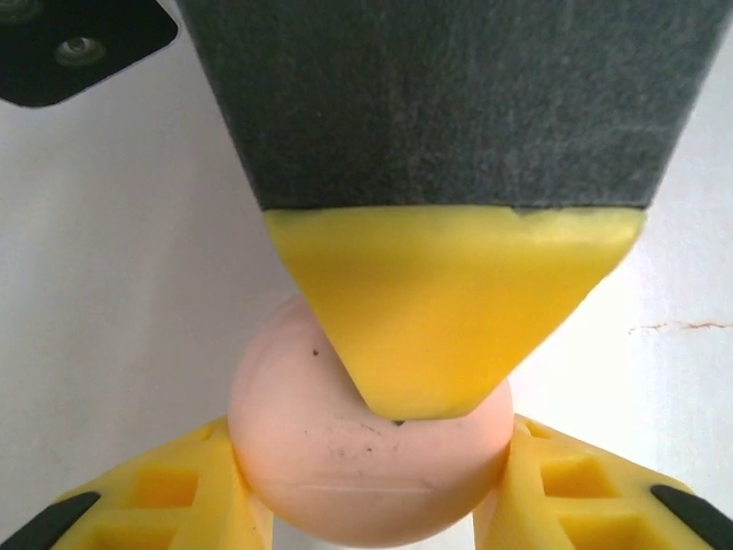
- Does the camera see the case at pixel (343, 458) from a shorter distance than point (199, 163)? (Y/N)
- Y
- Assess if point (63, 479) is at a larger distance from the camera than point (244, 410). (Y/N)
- Y
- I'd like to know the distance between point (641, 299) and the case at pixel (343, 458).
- ~0.15 m
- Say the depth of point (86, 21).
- ~0.09 m
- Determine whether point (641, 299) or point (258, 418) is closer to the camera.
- Point (258, 418)
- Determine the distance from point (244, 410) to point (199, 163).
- ~0.14 m
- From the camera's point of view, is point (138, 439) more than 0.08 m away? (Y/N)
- Y
